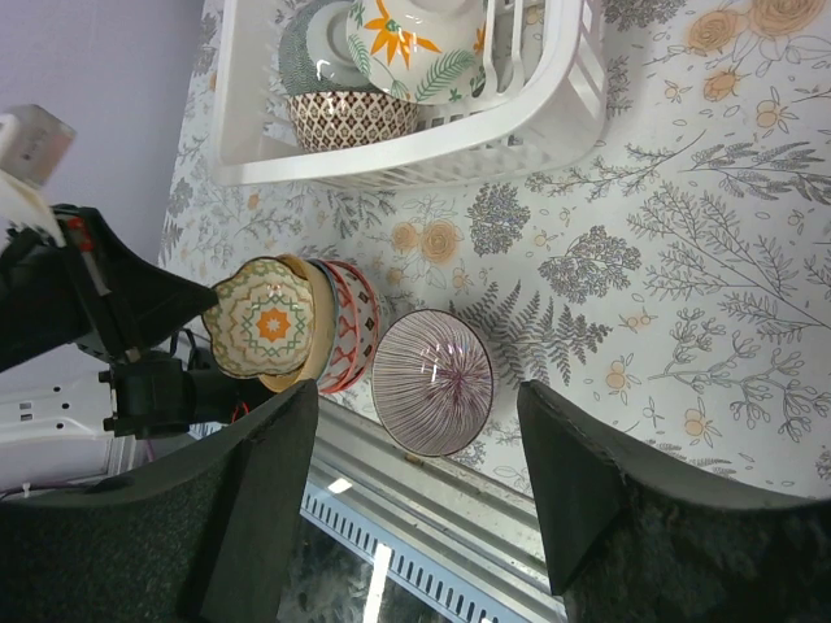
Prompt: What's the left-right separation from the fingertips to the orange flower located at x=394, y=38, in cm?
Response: 1.9 cm to the left

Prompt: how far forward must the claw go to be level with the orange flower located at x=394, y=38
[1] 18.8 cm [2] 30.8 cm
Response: [2]

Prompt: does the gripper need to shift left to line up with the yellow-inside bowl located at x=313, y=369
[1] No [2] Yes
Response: [2]

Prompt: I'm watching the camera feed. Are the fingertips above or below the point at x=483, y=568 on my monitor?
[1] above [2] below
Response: [1]

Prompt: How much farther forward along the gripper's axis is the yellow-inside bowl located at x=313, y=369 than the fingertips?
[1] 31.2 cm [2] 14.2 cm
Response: [2]

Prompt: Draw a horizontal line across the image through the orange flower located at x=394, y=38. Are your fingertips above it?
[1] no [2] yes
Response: [1]

